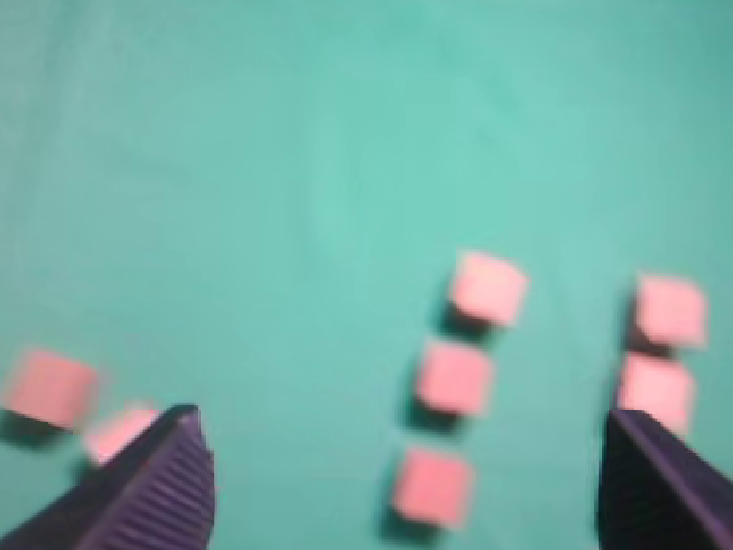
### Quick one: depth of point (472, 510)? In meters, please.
0.394

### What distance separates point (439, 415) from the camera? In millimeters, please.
405

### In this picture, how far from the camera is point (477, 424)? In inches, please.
15.9

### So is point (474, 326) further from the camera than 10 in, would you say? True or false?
true

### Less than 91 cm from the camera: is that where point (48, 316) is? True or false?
true

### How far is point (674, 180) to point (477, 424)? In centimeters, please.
18.8

